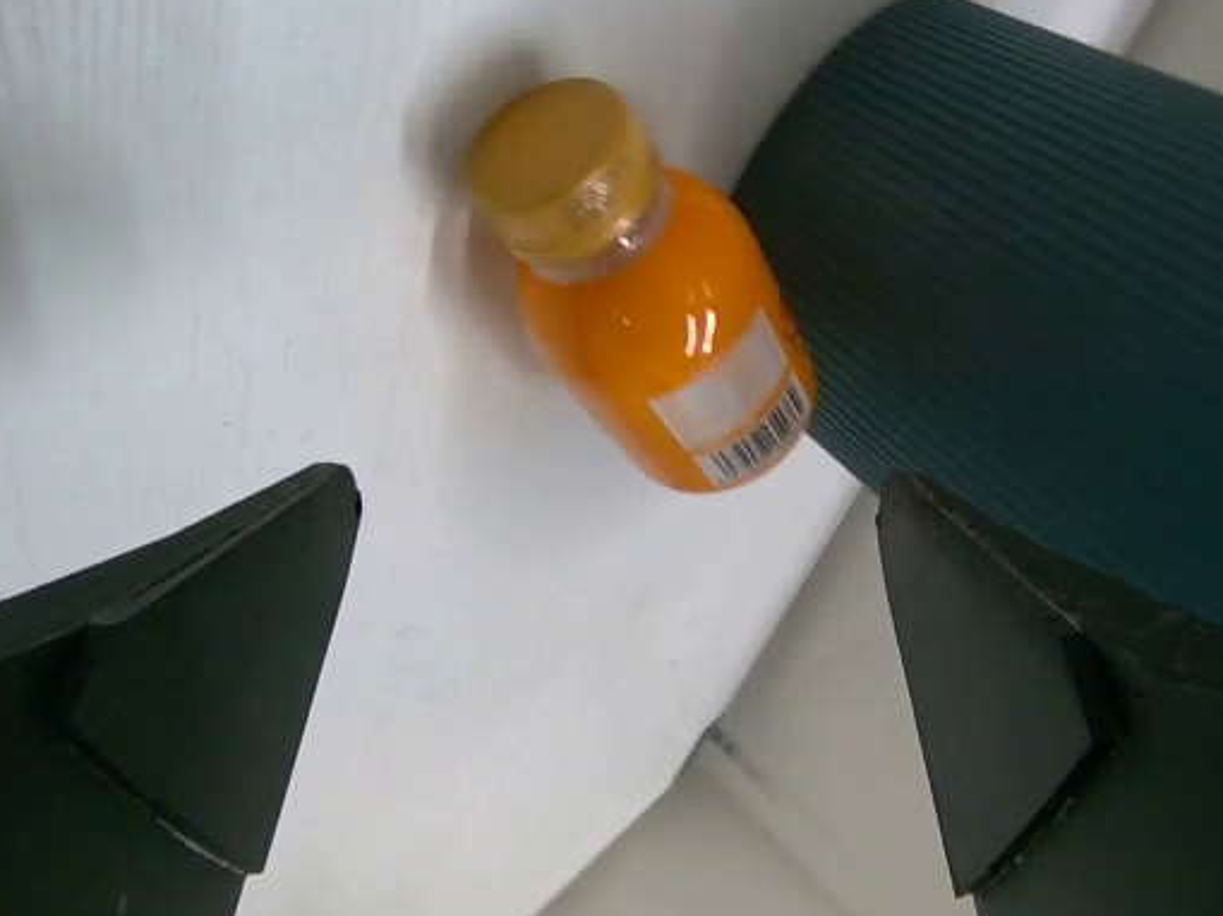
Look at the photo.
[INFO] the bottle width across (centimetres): 6
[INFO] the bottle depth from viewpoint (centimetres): 22
